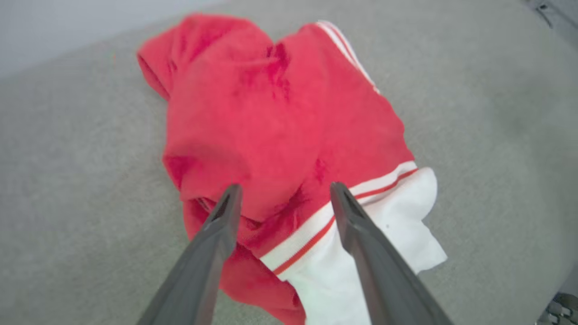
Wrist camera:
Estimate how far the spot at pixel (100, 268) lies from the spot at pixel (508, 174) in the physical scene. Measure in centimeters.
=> 37.8 cm
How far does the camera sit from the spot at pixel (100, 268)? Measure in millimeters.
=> 149 mm
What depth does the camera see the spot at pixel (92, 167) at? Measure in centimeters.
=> 17.6 cm
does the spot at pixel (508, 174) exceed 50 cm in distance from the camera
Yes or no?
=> No
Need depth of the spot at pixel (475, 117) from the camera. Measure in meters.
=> 0.244 m
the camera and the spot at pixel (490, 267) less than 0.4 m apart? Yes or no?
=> Yes
